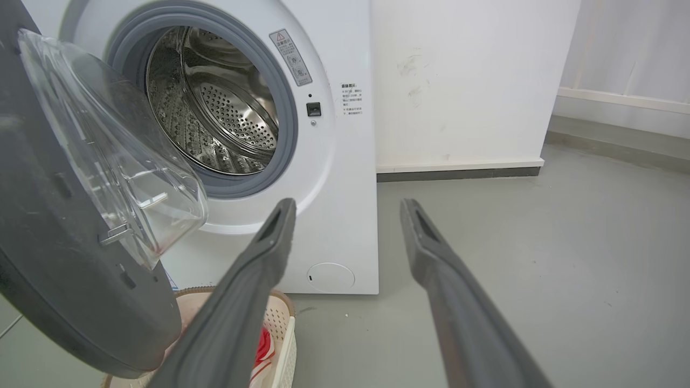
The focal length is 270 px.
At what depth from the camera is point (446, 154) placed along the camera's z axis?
107.6cm

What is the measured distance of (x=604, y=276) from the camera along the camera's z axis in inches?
26.10

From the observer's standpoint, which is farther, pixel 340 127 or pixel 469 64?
pixel 469 64

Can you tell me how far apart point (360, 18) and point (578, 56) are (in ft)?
4.551

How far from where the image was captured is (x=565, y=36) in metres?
0.835

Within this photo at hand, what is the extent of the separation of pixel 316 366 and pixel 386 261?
0.339m

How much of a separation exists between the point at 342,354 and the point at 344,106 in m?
0.517

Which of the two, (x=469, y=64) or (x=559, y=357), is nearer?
(x=559, y=357)

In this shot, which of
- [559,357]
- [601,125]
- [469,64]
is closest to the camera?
[559,357]

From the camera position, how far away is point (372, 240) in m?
0.564

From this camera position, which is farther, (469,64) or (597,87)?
(597,87)

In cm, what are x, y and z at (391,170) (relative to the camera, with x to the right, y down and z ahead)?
(20.9, -9.1, 113.1)

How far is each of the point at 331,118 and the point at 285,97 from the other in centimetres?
8.1

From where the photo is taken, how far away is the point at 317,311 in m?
0.675

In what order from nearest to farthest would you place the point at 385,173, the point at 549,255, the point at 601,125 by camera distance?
the point at 549,255, the point at 385,173, the point at 601,125

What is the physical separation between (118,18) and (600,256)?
120.7 centimetres

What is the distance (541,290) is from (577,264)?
0.521ft

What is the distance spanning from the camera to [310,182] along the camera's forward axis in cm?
51.7

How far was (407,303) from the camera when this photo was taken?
2.196ft

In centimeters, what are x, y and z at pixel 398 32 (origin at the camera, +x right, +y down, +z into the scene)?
(18.6, -53.0, 87.7)

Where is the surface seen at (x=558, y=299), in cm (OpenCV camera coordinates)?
(52.6, 26.3, 62.8)

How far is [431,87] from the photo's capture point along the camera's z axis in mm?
952

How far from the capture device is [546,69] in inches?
35.01
